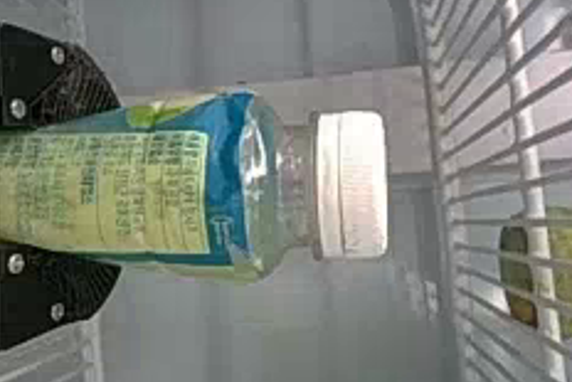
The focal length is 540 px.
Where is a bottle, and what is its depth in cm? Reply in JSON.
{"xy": [183, 188], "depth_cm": 13.2}
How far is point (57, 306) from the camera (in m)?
0.148
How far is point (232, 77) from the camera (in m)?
0.451
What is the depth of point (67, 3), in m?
0.444
